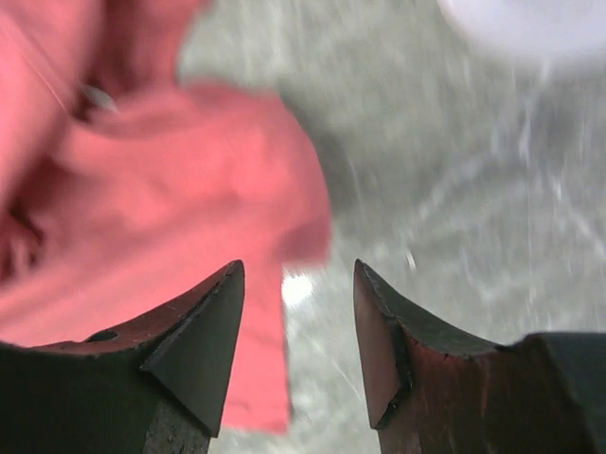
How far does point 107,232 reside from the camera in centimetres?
22.8

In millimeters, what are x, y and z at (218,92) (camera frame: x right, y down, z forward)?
(-51, -73, 205)

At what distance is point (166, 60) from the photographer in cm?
21.2

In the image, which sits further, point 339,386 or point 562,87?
point 339,386

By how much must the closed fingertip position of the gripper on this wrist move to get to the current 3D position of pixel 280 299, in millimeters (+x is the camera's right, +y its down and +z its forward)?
(-14, 29, 90)

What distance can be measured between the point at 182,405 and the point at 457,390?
0.06m

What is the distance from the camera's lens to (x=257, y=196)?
208mm

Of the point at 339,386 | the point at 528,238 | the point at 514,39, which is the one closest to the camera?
the point at 514,39

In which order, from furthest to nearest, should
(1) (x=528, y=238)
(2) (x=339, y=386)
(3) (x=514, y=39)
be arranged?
1. (2) (x=339, y=386)
2. (1) (x=528, y=238)
3. (3) (x=514, y=39)

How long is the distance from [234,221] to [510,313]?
177mm

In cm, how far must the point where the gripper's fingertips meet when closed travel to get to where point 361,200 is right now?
8.6

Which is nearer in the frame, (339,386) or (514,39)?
(514,39)

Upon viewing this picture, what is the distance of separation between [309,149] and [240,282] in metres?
0.09

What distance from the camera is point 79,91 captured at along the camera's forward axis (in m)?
0.19

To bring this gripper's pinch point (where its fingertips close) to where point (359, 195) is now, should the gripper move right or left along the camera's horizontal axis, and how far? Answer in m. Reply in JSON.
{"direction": "right", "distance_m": 0.034}

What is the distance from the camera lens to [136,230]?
225 millimetres

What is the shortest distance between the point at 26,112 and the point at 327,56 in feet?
0.52

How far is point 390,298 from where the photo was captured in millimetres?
104

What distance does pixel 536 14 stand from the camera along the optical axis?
19.0cm

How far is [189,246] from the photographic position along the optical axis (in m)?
0.22

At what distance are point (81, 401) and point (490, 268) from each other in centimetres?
22.2

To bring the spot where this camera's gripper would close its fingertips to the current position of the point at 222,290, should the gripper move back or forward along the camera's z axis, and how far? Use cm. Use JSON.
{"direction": "back", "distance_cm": 3.4}

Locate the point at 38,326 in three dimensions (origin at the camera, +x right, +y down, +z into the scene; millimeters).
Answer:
(-165, 62, 223)

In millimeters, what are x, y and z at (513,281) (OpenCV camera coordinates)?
(123, 34, 224)

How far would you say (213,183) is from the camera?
0.21 meters

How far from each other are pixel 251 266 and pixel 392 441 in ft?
0.52
